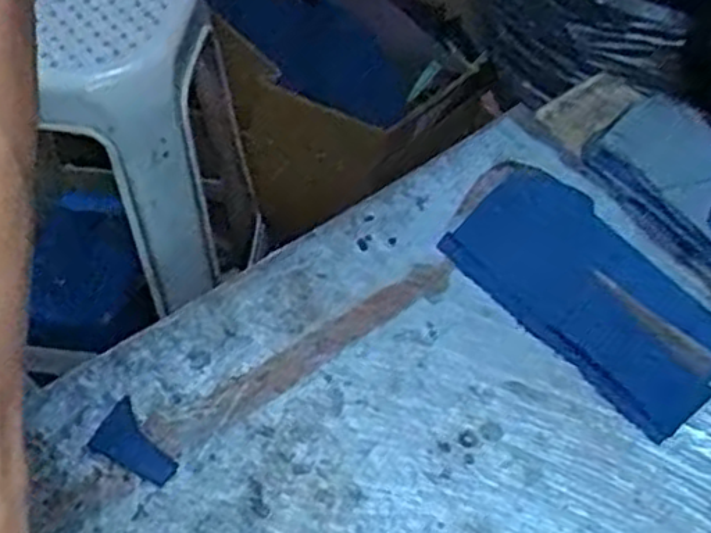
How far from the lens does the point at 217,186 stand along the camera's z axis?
1428 millimetres

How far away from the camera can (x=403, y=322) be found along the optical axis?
42.7cm

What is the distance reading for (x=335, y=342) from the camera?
0.416 meters

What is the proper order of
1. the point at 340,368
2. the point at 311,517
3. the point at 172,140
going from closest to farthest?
the point at 311,517 < the point at 340,368 < the point at 172,140

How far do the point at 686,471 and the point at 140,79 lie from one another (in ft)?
2.615

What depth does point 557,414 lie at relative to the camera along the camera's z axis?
0.406 m

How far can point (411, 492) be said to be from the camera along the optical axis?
38.0 centimetres

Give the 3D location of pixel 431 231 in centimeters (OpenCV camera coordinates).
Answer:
(3.7, -1.7, 45.7)

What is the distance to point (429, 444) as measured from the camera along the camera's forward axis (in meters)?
0.392

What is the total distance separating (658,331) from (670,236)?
2.27 inches

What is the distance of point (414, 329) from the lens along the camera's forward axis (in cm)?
42.5

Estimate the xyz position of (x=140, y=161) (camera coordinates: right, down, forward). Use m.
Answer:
(-0.251, -0.123, 1.076)

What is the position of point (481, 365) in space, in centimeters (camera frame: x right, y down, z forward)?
(5.6, 4.5, 41.7)

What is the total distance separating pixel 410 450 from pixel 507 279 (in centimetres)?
10.0

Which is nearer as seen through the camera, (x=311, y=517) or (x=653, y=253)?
(x=311, y=517)

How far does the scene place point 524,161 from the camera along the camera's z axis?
48.4 centimetres

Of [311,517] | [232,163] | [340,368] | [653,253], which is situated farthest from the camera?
[232,163]

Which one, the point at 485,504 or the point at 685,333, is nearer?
the point at 485,504

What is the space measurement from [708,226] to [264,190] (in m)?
1.003

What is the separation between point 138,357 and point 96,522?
0.244 feet

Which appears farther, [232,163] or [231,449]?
[232,163]

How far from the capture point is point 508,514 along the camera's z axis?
1.243 ft

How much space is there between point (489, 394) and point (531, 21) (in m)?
1.013
